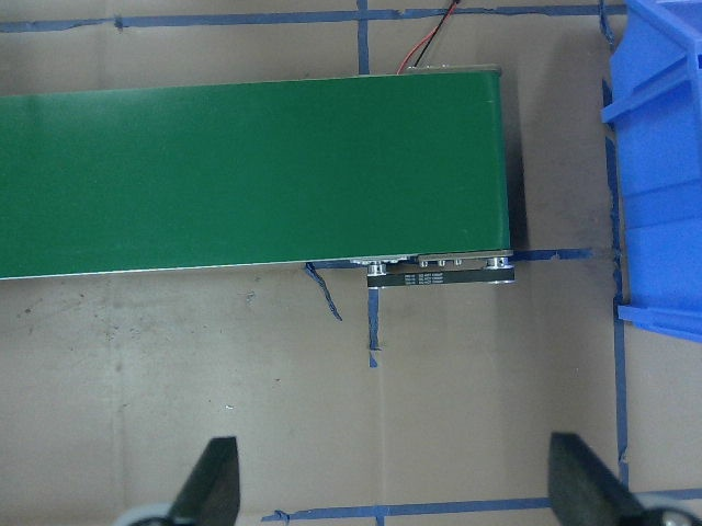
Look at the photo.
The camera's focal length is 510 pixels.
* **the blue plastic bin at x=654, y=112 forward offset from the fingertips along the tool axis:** 28.3 centimetres
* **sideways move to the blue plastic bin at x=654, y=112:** 23.8 centimetres to the right
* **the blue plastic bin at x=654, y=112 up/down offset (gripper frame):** 15.3 centimetres up
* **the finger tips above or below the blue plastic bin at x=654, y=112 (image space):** below
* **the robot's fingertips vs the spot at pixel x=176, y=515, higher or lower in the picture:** higher
